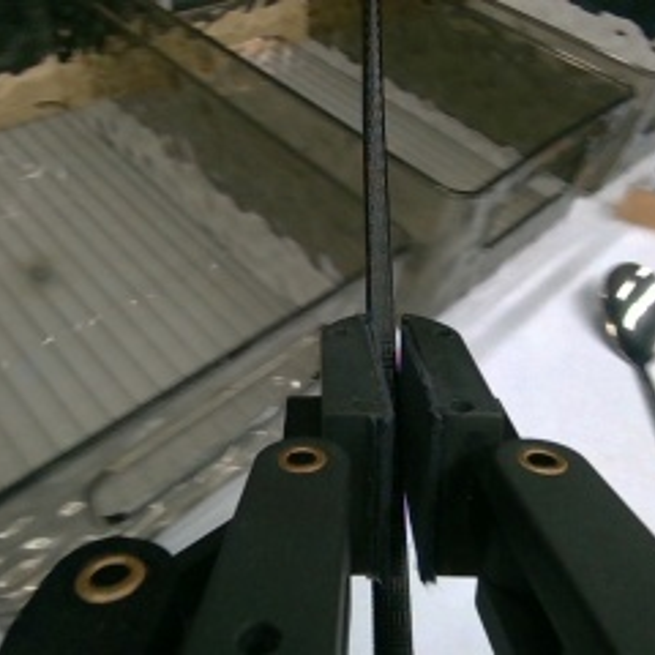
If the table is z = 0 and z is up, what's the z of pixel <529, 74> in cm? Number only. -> 5.1
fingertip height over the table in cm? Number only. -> 11.0
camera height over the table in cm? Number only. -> 19.9
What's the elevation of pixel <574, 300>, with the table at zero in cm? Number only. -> 0.0
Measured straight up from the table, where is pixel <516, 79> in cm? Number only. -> 4.5
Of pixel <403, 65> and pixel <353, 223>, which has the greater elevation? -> pixel <353, 223>
